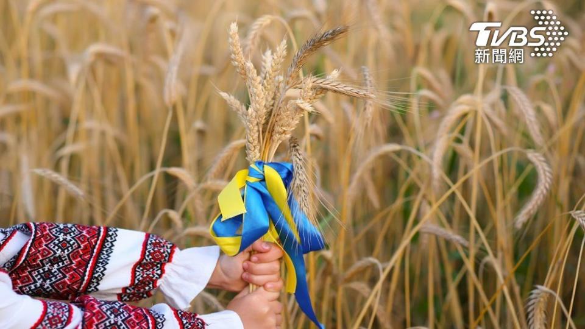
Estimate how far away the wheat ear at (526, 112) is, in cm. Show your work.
Edge pixels: (510, 85), (542, 146)
Real size ≈ 8.5 cm
Apparent size = √((542 − 510)² + (146 − 85)²) = 69 px
Focal length ≈ 1440 px
Depth = focal length × real size / apparent size = 1440 × 8.5 / 69 = 177.4 cm
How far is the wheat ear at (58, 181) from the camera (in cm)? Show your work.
Edge pixels: (35, 168), (85, 196)
Real size ≈ 7.0 cm
Apparent size = √((85 − 35)² + (196 − 168)²) = 57 px
Depth = focal length × real size / apparent size = 1440 × 7.0 / 57 = 176.8 cm
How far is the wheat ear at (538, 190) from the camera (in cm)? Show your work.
Edge pixels: (532, 149), (519, 228)
Real size ≈ 9.2 cm
Apparent size = √((532 − 519)² + (228 − 149)²) = 80 px
Depth = focal length × real size / apparent size = 1440 × 9.2 / 80 = 165.6 cm
